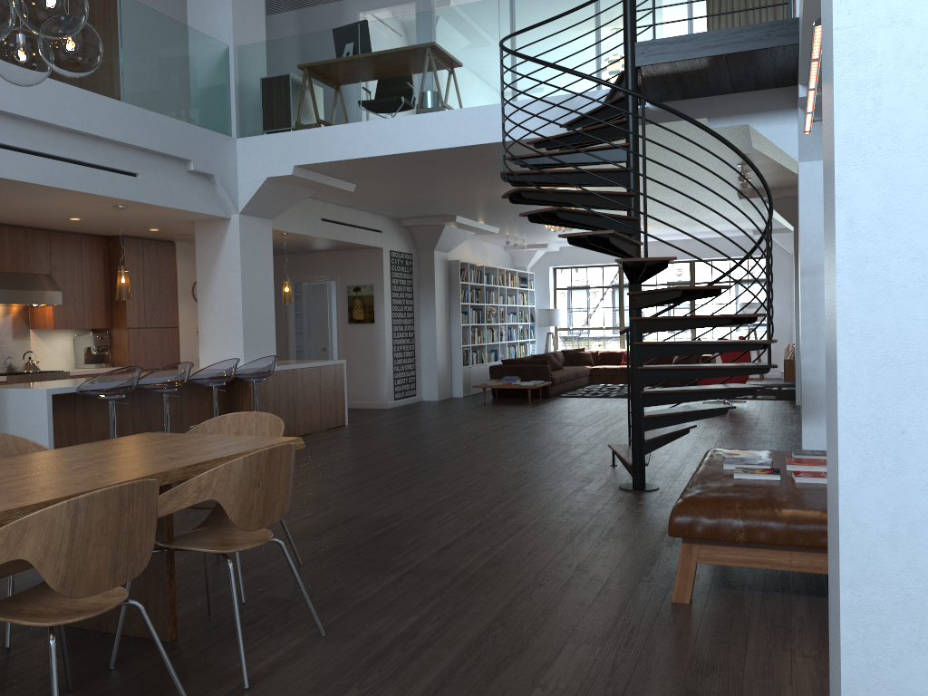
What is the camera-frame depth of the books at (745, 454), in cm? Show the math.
Opposite edges: (722, 453), (763, 454)
Physical size across the line of sight ≈ 24.6 cm
Size in pixels = √((763 - 722)² + (454 - 453)²) = 41 px
Focal length ≈ 800 px
Distance from the camera = focal length · physical size / size in pixels = 800 · 24.6 / 41 = 480.0 cm
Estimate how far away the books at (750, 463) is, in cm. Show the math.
Opposite edges: (723, 463), (772, 462)
Physical size across the line of sight ≈ 27.2 cm
Size in pixels = √((772 - 723)² + (463 - 462)²) = 49 px
Distance from the camera = focal length · physical size / size in pixels = 800 · 27.2 / 49 = 444.1 cm
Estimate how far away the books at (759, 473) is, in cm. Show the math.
Opposite edges: (733, 473), (780, 475)
Physical size across the line of sight ≈ 24.2 cm
Size in pixels = √((780 - 733)² + (475 - 473)²) = 47 px
Distance from the camera = focal length · physical size / size in pixels = 800 · 24.2 / 47 = 411.9 cm
